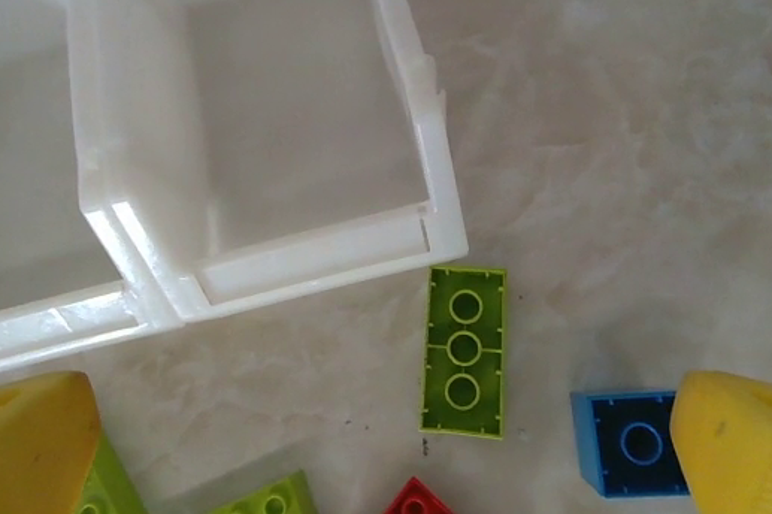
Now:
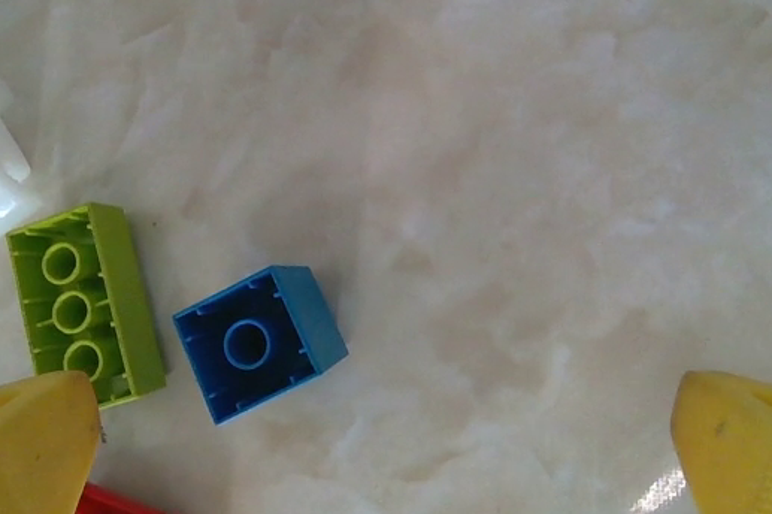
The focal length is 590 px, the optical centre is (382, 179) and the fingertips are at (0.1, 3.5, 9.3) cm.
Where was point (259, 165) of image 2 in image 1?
[623, 286]
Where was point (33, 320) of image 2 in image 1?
[430, 341]
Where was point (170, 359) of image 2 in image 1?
[509, 412]
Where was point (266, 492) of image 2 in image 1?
out of view
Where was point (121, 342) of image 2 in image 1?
[501, 389]
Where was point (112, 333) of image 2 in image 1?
[495, 379]
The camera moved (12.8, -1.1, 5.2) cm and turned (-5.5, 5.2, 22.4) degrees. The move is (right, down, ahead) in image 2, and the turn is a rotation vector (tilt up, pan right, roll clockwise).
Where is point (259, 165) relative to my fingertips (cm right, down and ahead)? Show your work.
Same point in image 1: (623, 286)
Lens distortion: small
With the camera's turn undone = (623, 286) rotated by (5.5, -5.2, -22.4) degrees = (573, 142)
Shift in x = 573 − 259 = 314 px
Pixels from centre = 573 − 382 = 191 px
Depth = (focal length × move right − pixels from centre × move ahead) ÷ shift = (590 × 12.8 − 191 × 5.2) ÷ 314 = (7552 − 993.2) ÷ 314 = 6558.8 ÷ 314 = 20.9 cm
Right of the camera = (x − centre x) × depth ÷ focal length = (259 − 382) × 20.9 ÷ 590 = -4.4 cm
Down from the camera = (y − centre y) × depth ÷ focal length = (165 − 179) × 20.9 ÷ 590 = -0.5 cm
Offset = (right, down, depth) − fingertips = (-4.4, -0.5, 20.9) − (0.1, 3.5, 9.3) = (-4.5, -4.0, 11.6) cm
Between the fingers? no
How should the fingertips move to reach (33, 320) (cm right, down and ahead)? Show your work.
Same point in image 1: (430, 341)
Lens distortion: small
With the camera's turn undone = (430, 341) rotated by (5.5, -5.2, -22.4) degrees = (423, 263)
Shift in x = 423 − 33 = 390 px
Pixels from centre = 423 − 382 = 41 px
Depth = (focal length × move right − pixels from centre × move ahead) ÷ shift = (590 × 12.8 − 41 × 5.2) ÷ 390 = (7552 − 213.2) ÷ 390 = 7338.8 ÷ 390 = 18.8 cm
Right of the camera ≈ -11.3 cm
Down from the camera ≈ 4.5 cm
Offset = (right, down, depth) − fingertips = (-11.3, 4.5, 18.8) − (0.1, 3.5, 9.3) = (-11.4, 1.0, 9.5) cm
Between the fingers? no
